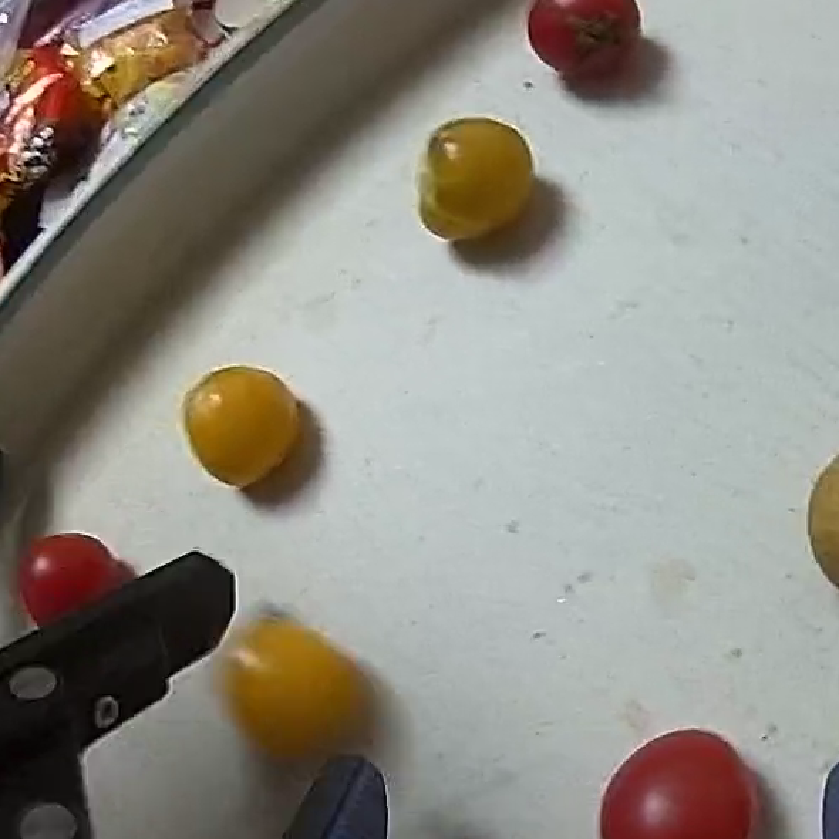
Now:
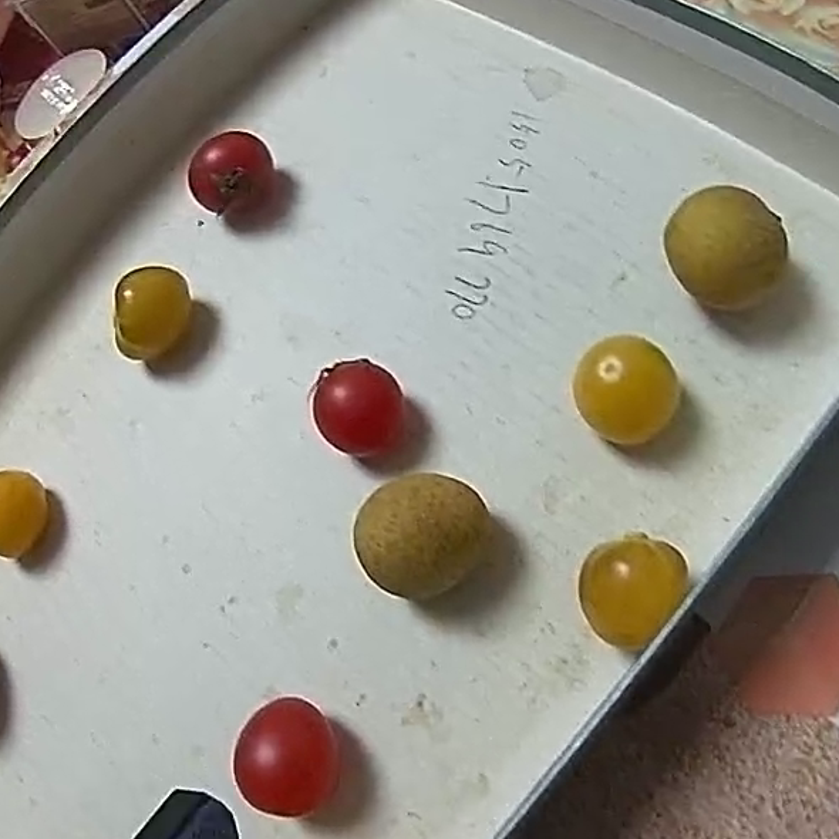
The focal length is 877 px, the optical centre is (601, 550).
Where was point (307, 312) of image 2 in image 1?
[696, 206]
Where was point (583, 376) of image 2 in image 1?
out of view
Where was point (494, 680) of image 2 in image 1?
out of view
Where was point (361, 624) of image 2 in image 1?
[778, 629]
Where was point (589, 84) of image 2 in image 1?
out of view
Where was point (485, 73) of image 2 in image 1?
out of view
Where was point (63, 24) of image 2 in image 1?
out of view
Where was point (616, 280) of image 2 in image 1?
out of view
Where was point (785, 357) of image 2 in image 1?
out of view
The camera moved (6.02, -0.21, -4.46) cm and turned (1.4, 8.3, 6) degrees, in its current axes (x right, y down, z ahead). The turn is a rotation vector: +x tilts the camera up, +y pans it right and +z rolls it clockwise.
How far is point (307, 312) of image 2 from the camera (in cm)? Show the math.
Match in image 1: (696, 206)
Lens distortion: too large to triangulate
Estimated depth: about 19.9 cm
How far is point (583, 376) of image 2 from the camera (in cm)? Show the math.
Match in image 1: out of view, so can't triangulate
Estimated depth: about 17.1 cm
